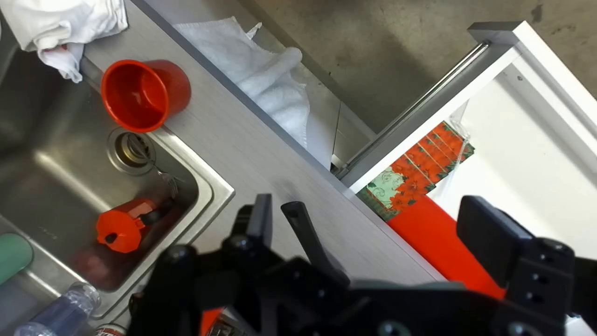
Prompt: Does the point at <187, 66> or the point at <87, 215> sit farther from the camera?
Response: the point at <87, 215>

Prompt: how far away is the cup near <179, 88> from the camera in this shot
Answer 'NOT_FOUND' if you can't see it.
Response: 18 in

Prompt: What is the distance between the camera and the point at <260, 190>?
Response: 21 in

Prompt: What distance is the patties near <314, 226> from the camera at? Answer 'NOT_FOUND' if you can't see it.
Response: NOT_FOUND

